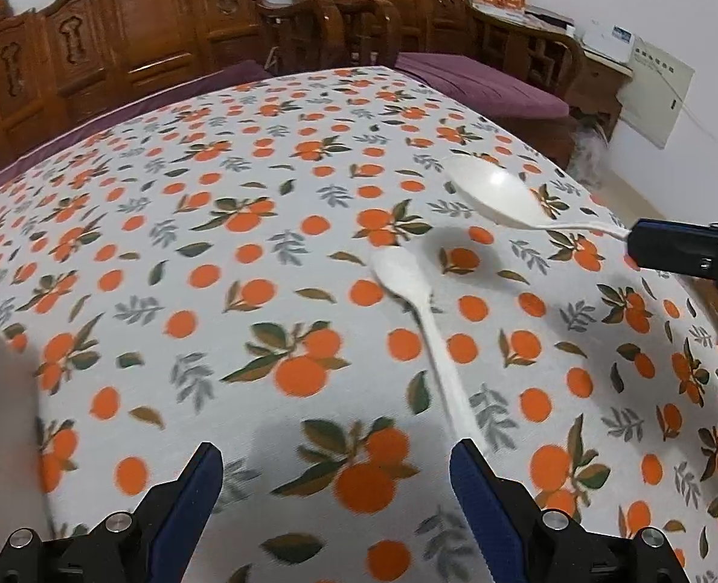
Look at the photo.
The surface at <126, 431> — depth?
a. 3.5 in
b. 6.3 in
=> b
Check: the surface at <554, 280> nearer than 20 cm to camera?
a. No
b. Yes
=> a
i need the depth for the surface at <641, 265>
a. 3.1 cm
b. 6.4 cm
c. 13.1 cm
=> c
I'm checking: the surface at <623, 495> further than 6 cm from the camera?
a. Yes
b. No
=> a
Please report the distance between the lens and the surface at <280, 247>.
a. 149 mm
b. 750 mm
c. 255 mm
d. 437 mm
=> c
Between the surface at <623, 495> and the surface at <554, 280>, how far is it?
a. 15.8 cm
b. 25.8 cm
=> a
